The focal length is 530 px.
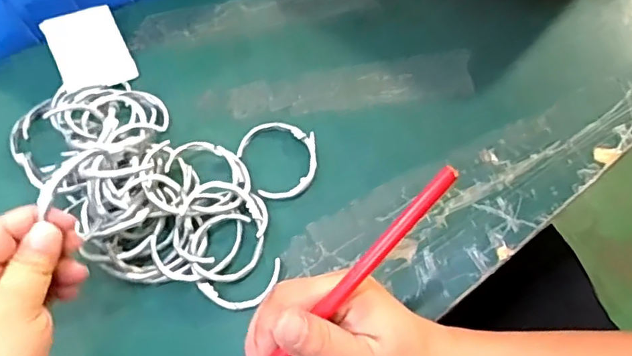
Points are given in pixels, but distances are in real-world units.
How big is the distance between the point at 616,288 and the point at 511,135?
820mm

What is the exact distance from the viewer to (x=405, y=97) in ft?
1.393

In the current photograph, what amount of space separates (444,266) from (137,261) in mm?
213

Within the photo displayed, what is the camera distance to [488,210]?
0.373 m

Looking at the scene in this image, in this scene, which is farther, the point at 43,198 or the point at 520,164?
the point at 520,164

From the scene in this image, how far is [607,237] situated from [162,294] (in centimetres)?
99.1

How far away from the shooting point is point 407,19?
0.463 m

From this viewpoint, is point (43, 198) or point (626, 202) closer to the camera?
point (43, 198)

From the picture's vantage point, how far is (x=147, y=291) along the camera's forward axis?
1.223 ft

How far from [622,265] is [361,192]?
0.898 meters

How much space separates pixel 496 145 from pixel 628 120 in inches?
4.09

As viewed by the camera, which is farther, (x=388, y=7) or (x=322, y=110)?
(x=388, y=7)

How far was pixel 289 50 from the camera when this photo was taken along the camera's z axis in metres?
0.454

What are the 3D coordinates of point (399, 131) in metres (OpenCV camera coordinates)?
(0.065, -0.037, 0.410)

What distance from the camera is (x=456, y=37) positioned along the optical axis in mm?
451

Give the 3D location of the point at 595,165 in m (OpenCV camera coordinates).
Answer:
(0.204, -0.010, 0.381)

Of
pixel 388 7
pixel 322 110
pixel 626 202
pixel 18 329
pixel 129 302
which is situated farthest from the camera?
pixel 626 202

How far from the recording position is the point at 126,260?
36.4cm

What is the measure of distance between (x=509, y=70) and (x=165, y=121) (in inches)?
11.26

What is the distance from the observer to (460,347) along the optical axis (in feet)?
0.972

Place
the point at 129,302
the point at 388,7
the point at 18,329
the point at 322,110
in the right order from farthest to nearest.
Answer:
1. the point at 388,7
2. the point at 322,110
3. the point at 129,302
4. the point at 18,329

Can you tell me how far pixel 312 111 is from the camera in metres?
0.423

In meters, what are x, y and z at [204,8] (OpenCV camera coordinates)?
(-0.106, -0.162, 0.496)
